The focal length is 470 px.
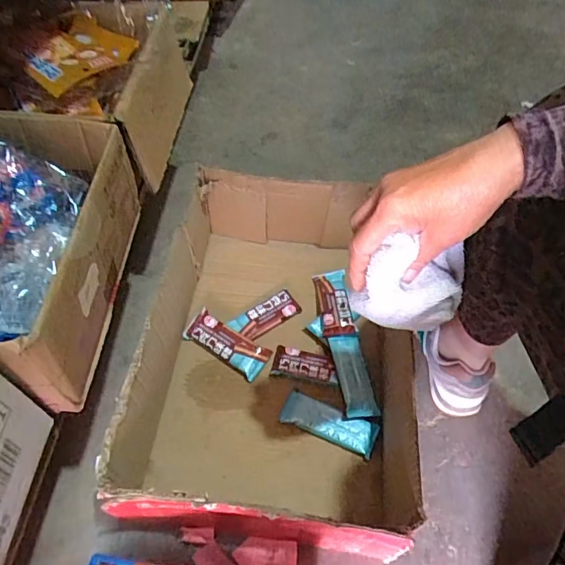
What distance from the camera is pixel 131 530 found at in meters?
0.574

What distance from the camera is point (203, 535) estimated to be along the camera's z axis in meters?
0.555

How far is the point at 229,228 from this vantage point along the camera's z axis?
0.821 m

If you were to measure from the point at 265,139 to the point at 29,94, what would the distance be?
519 mm

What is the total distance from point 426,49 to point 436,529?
1.107 meters

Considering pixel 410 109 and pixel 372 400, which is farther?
pixel 410 109

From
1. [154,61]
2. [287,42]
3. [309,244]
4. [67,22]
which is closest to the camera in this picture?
[154,61]

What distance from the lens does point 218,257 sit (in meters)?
0.807

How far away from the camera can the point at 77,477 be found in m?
0.613

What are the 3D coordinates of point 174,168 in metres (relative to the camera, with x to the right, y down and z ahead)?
(-0.216, -0.228, 0.949)

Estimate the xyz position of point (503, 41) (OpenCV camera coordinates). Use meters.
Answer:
(0.582, -0.636, 1.267)

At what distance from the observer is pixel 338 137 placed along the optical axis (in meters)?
1.016

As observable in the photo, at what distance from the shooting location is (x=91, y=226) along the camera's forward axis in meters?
0.450

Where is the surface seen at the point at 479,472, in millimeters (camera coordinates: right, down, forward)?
(262, 253, 632)

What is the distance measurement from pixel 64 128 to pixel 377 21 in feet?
3.405

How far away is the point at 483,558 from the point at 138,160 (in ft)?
2.089

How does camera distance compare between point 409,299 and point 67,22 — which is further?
point 67,22

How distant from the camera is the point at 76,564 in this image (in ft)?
1.805

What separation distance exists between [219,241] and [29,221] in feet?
1.260

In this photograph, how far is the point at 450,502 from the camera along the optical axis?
609 millimetres

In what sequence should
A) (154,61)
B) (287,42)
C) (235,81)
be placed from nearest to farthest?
(154,61) < (235,81) < (287,42)

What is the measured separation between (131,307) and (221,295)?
14.5 cm

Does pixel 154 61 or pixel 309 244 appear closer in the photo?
pixel 154 61
